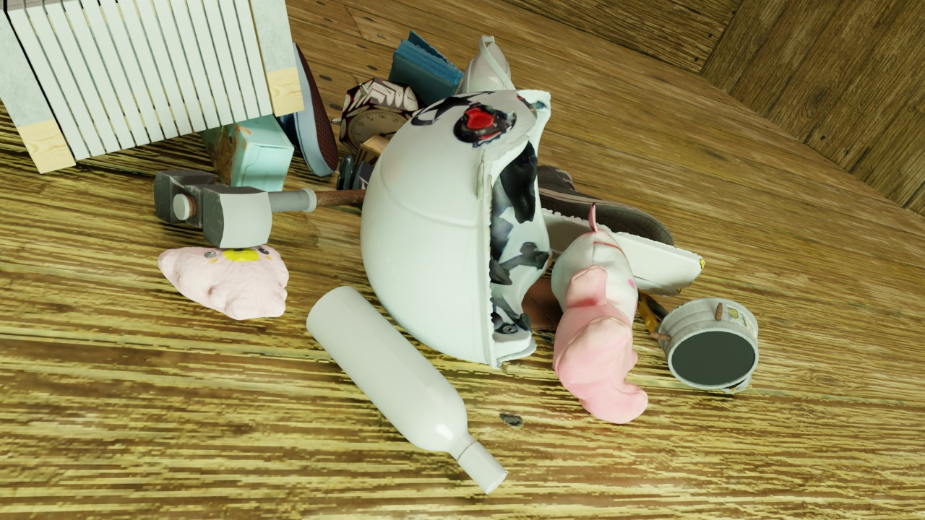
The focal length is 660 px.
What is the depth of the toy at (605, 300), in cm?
65.9
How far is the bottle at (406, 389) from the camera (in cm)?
50.7
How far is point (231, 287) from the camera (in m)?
0.508
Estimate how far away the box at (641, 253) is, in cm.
78.6
